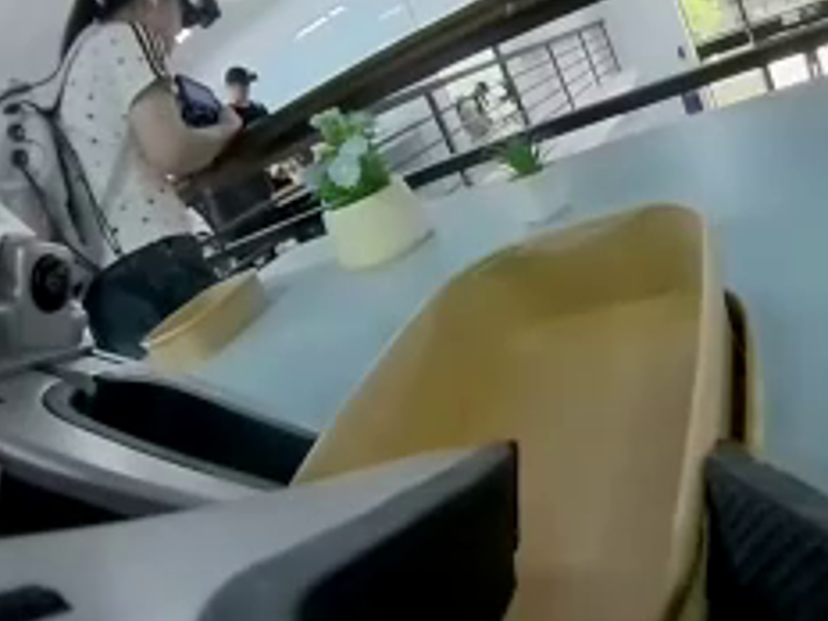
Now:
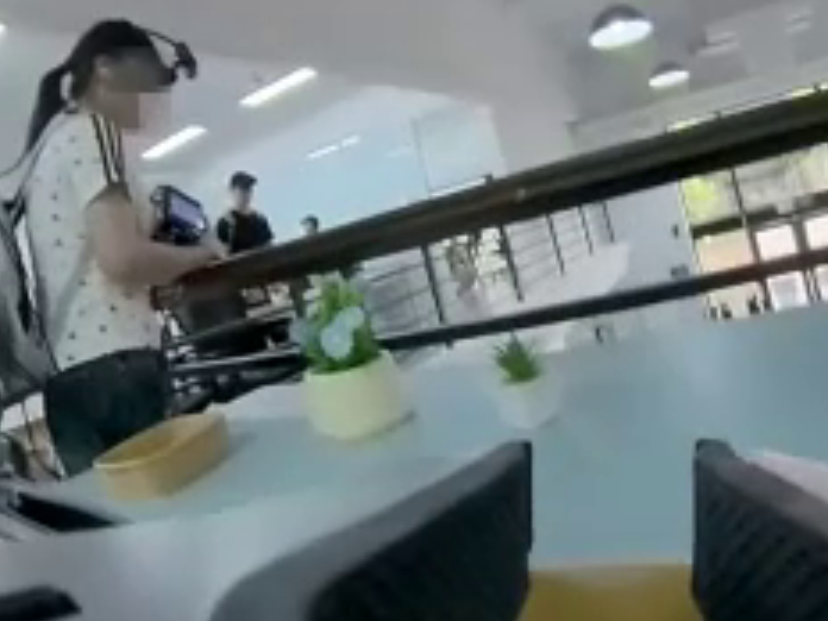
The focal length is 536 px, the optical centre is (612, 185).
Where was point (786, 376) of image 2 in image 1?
[793, 155]
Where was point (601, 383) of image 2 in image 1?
[608, 176]
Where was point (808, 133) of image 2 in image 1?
out of view
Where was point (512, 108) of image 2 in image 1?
out of view
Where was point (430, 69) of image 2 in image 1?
out of view
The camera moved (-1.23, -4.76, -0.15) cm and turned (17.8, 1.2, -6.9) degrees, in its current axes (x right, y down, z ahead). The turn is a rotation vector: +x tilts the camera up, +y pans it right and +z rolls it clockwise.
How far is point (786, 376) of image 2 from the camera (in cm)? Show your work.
Same point in image 1: (793, 155)
Lens distortion: too large to triangulate
Estimated depth ≈ 46.7 cm
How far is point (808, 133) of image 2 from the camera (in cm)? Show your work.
Same point in image 1: out of view, so can't triangulate
Estimated depth ≈ 75.0 cm
